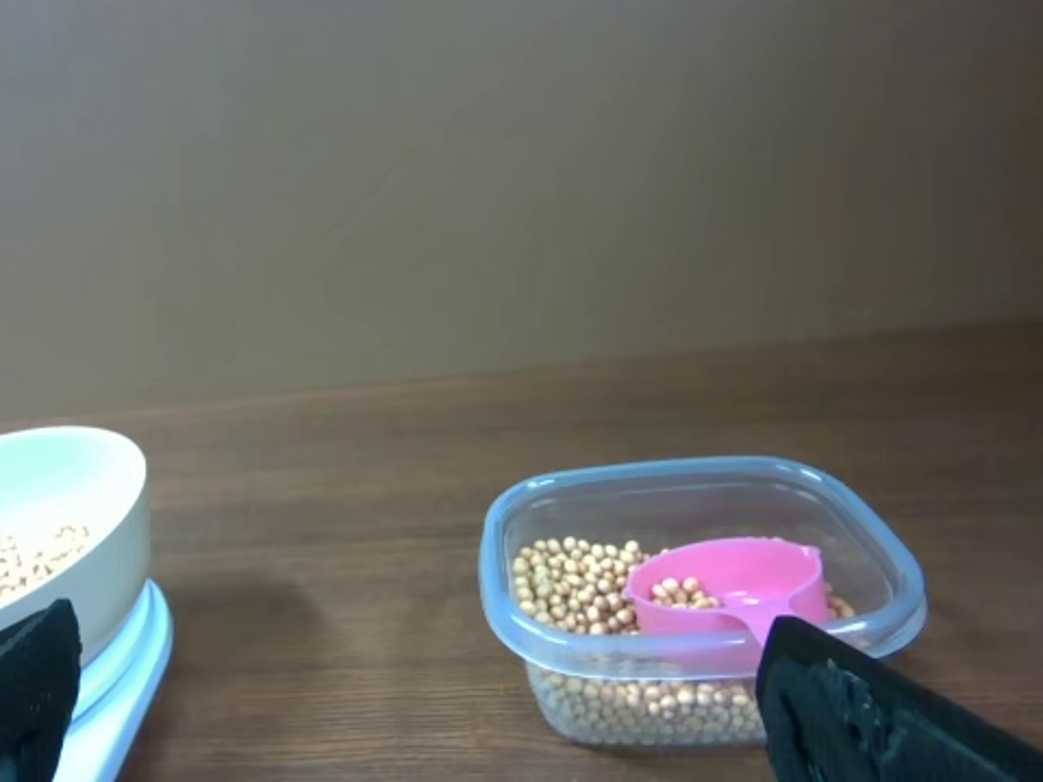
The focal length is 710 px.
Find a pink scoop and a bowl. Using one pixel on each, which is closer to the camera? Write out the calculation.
Pink scoop: pixel (759, 572), depth ≈ 30.2 cm
Bowl: pixel (29, 481), depth ≈ 38.3 cm
Comparison: 30.2 < 38.3
Answer: pink scoop
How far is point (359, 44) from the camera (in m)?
0.520
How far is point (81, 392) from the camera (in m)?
0.655
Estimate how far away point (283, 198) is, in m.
0.571
